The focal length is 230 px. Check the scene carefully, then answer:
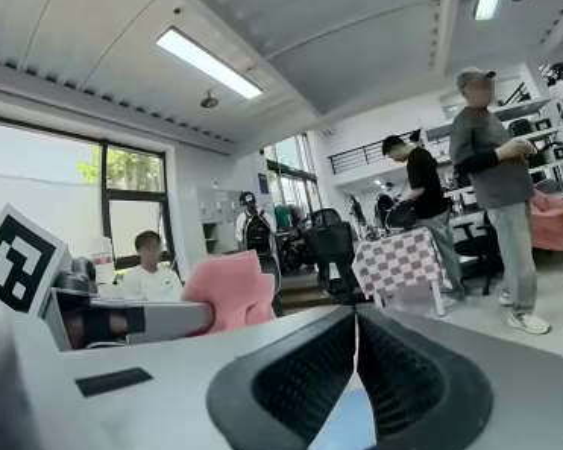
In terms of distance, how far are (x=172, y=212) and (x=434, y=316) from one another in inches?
137.12

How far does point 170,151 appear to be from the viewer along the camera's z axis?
3428 millimetres

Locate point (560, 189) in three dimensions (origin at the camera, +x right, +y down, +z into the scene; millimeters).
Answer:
(3497, -348, 1513)

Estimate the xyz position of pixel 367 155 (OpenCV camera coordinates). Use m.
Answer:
(1.903, -1.568, 4.776)

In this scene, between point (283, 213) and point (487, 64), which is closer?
point (487, 64)

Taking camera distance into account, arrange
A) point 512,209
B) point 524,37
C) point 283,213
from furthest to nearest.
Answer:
point 283,213 → point 524,37 → point 512,209

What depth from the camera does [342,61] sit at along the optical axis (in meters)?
2.264

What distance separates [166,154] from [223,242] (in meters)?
1.632

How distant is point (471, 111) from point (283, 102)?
2.674 metres

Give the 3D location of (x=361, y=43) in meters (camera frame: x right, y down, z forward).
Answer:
(0.750, -1.981, 1.944)

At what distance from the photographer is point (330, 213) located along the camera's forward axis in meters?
2.109

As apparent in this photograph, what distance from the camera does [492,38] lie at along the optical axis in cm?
146.9

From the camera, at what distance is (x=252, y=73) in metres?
2.423

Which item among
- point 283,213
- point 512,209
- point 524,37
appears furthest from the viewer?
point 283,213

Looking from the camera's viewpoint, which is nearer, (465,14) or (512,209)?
(512,209)

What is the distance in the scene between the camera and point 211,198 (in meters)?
3.244

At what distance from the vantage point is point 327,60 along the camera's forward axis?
2235mm

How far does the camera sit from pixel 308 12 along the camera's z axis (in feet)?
5.174

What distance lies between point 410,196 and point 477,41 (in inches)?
94.02

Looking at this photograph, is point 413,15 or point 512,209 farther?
point 413,15

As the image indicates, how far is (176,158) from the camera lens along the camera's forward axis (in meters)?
3.415

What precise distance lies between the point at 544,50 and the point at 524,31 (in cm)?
64.6

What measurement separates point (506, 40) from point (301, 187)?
4.799 metres
